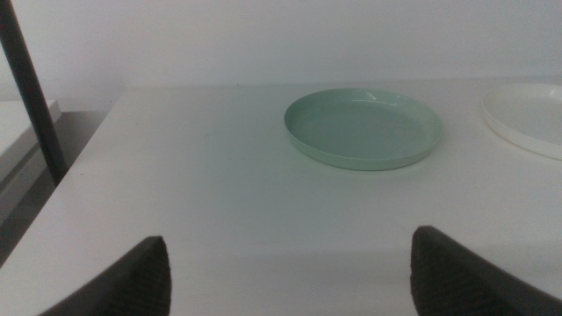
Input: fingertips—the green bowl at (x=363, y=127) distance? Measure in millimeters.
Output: 404
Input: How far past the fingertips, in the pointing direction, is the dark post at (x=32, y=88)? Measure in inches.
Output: 11.1
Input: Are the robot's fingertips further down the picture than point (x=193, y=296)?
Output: no
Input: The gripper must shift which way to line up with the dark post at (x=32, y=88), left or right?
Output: left
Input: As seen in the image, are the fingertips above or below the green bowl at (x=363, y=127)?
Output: below
